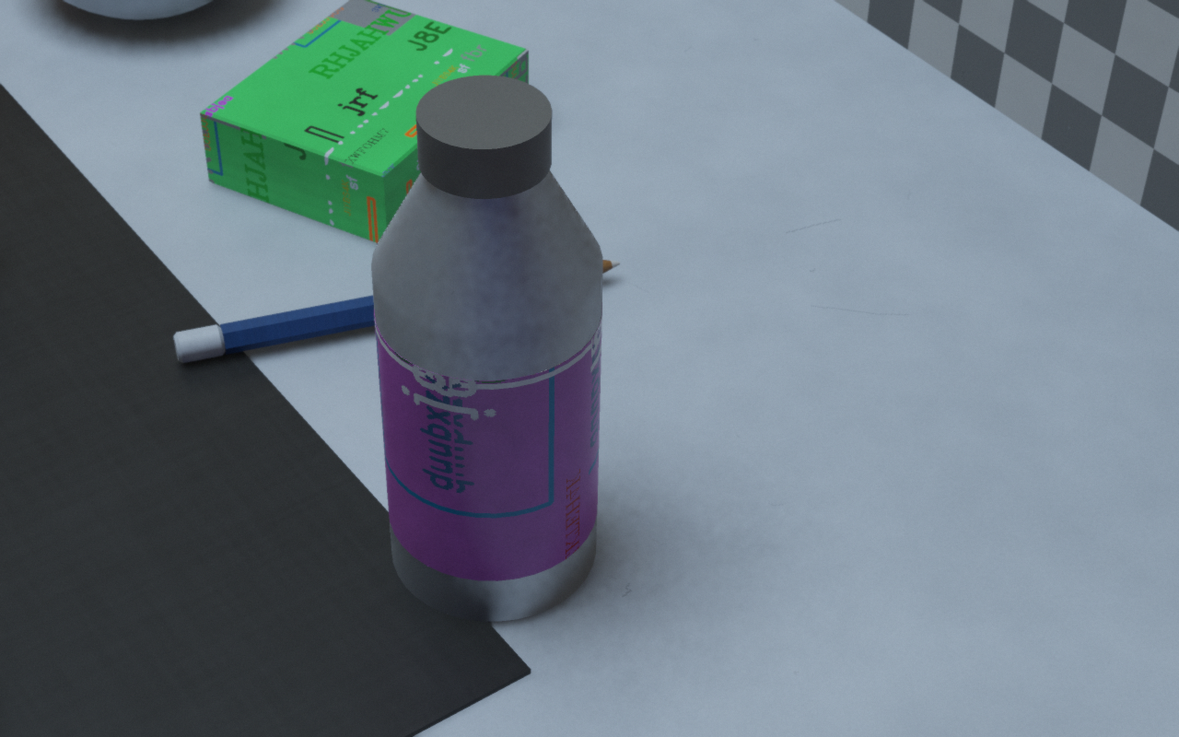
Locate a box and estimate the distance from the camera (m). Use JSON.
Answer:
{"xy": [344, 113], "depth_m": 0.625}

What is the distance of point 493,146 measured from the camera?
16.43 inches

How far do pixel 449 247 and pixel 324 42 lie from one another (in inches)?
9.80

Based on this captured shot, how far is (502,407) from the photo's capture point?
44.8cm

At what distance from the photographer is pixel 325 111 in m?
0.63

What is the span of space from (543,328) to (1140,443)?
0.20 meters

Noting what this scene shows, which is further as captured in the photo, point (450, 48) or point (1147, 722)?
point (450, 48)

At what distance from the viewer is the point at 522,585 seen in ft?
1.60

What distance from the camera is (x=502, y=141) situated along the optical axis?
0.42 m

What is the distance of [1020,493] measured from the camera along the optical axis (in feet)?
1.76

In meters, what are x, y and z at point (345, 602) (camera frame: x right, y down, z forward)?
(-0.063, 0.060, 0.499)

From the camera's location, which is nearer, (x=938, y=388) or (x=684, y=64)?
(x=938, y=388)

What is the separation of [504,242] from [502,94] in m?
0.03

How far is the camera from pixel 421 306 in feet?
1.43

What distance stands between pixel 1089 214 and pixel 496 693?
0.911 feet

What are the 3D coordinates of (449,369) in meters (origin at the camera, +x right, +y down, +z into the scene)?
(-0.032, 0.000, 0.442)

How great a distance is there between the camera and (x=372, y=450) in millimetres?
546

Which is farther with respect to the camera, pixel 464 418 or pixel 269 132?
pixel 269 132
